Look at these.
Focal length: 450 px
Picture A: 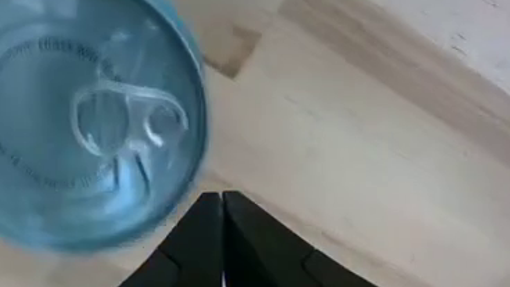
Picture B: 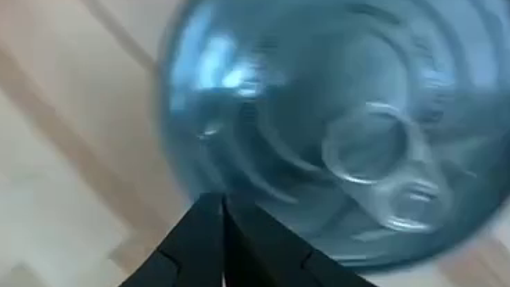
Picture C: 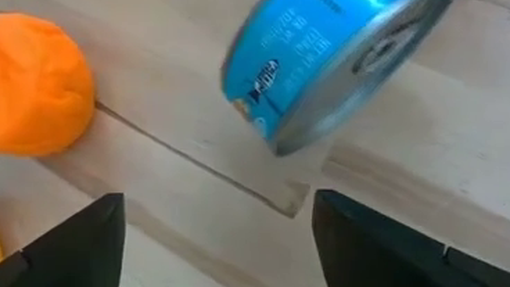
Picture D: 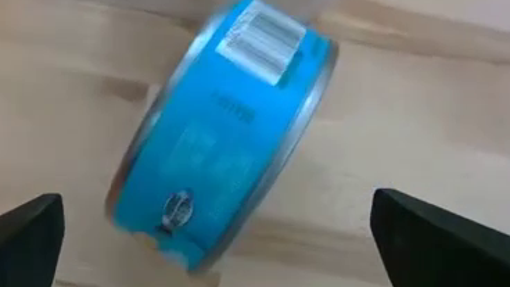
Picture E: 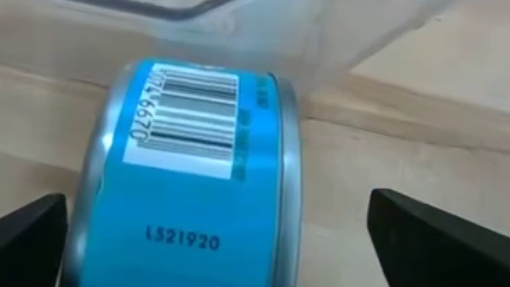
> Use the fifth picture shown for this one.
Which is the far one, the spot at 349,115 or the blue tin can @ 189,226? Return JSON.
{"answer": "spot at 349,115"}
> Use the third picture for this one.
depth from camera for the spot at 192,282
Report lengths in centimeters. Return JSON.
{"answer_cm": 22}
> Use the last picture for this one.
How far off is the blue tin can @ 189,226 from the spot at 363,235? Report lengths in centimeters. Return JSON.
{"answer_cm": 10}
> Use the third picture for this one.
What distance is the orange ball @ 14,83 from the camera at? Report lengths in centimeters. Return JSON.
{"answer_cm": 19}
